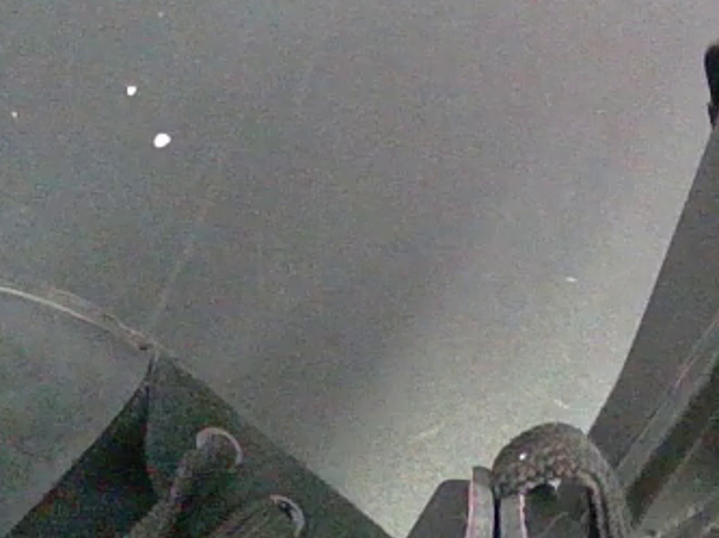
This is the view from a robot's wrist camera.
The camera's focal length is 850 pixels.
<question>Depth-wise, the spot at (x=441, y=478) or the spot at (x=3, y=372): which comes first?</question>
<answer>The spot at (x=3, y=372).</answer>
<question>Camera distance of the spot at (x=471, y=485)? Roughly is fine. Write numbers in words.</question>
<answer>Nine centimetres.</answer>
<question>how far between the spot at (x=471, y=485) and the spot at (x=346, y=148)
Roughly is fine. Write numbers in words.</question>
<answer>Nineteen centimetres.</answer>
<question>I want to know how far the spot at (x=564, y=448) is from the camera. Roughly is fine. Write numbers in words.</question>
<answer>Nine centimetres.</answer>
<question>From the camera, how far is the spot at (x=387, y=33)? Roughly is fine. Write numbers in words.</question>
<answer>Thirty centimetres.</answer>
<question>If I'm looking through this camera, how far away is the spot at (x=346, y=148)? Roughly is fine. Write numbers in words.</question>
<answer>Twenty-seven centimetres.</answer>
<question>Compute the depth of the spot at (x=586, y=305) in camera coordinates. Roughly is fine. Write numbers in words.</question>
<answer>Twenty-eight centimetres.</answer>
<question>Distance, the spot at (x=564, y=448) to the spot at (x=3, y=372)? Roughly is fine. Write numbers in words.</question>
<answer>Eleven centimetres.</answer>
